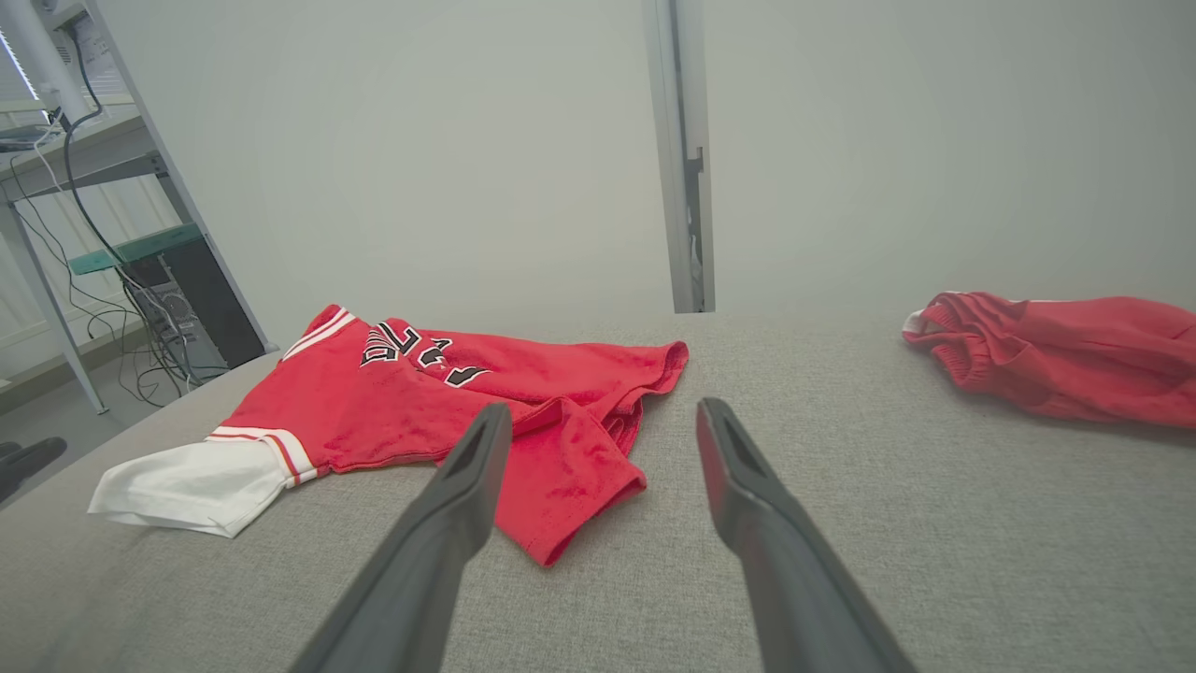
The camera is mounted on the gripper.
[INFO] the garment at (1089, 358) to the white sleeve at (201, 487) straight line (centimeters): 54.2
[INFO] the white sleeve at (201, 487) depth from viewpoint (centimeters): 30.3
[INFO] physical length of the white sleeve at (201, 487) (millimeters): 121
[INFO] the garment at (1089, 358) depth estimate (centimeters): 23.7
